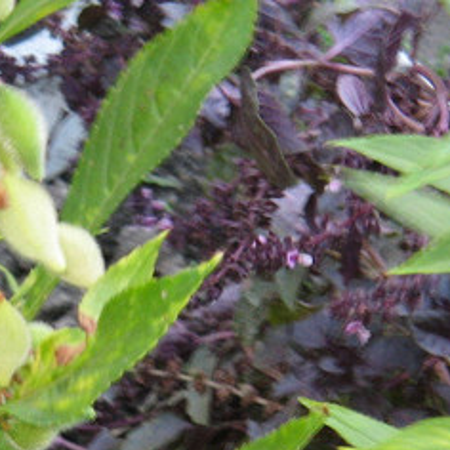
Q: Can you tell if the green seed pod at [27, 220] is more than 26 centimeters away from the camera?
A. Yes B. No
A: A.
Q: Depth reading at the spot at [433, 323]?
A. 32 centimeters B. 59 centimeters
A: B.
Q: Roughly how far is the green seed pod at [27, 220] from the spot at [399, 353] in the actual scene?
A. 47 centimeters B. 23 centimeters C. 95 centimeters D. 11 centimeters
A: B.
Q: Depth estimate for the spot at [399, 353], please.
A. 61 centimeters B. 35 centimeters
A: A.
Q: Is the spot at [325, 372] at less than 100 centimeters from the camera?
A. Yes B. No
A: A.
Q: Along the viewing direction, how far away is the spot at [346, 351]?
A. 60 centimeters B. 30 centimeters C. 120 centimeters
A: A.
